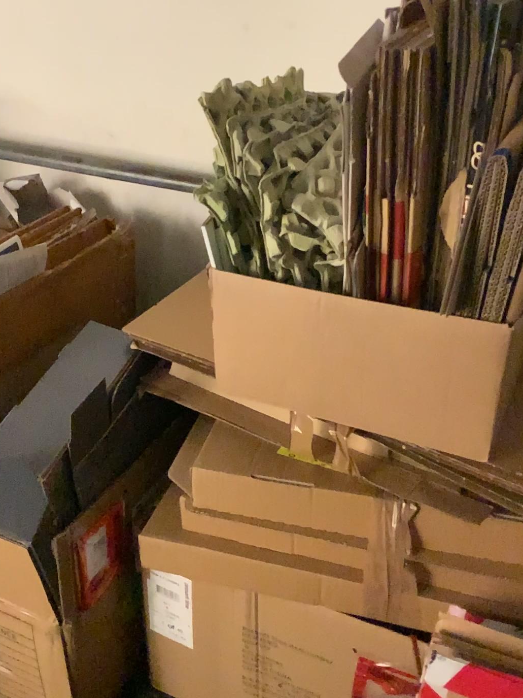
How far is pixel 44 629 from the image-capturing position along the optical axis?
1366 millimetres

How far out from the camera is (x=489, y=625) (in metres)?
1.06

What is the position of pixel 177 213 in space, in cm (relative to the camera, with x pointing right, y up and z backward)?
(-17, 28, -164)

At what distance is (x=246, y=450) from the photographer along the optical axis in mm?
1171

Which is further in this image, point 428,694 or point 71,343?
point 71,343

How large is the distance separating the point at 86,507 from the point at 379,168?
707 millimetres

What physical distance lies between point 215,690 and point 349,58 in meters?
1.13

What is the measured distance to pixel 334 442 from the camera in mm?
1138

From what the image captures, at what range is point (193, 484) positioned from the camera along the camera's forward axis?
3.83 feet

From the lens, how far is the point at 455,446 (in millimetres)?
1021

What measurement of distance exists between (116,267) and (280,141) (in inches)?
22.5

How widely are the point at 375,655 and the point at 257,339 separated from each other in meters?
0.54

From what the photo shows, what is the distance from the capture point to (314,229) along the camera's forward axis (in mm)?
1014

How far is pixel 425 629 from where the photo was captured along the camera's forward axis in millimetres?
1132

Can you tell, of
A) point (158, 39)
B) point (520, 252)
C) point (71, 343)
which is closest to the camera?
point (520, 252)

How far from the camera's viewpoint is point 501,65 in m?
0.88

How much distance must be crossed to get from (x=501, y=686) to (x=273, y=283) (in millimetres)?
548

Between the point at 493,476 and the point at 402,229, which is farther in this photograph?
the point at 493,476

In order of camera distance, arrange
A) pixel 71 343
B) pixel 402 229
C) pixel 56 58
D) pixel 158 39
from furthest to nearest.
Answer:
pixel 56 58 → pixel 158 39 → pixel 71 343 → pixel 402 229

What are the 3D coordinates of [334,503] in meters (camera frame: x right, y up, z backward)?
(0.10, -0.21, -1.10)

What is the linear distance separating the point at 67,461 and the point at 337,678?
22.0 inches

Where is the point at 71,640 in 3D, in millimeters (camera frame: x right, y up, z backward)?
(-325, -498, -1404)
